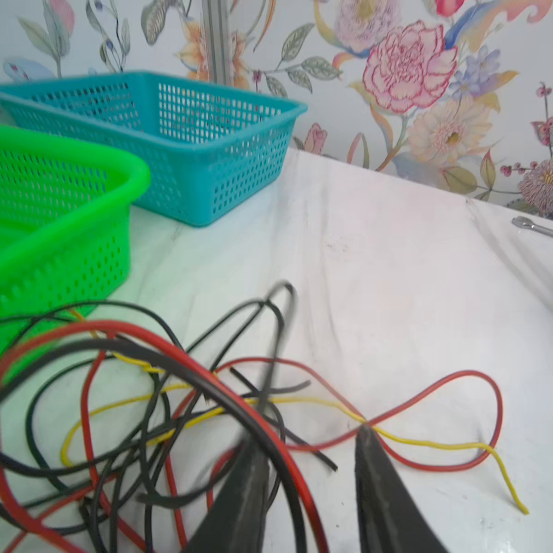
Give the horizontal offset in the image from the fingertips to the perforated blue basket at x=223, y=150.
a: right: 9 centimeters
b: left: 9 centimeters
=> b
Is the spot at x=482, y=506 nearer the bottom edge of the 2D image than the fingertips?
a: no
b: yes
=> b
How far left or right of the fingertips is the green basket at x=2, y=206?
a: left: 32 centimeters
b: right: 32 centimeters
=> a
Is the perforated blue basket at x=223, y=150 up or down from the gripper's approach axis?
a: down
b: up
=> b
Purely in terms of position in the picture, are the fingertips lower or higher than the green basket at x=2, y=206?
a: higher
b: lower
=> b
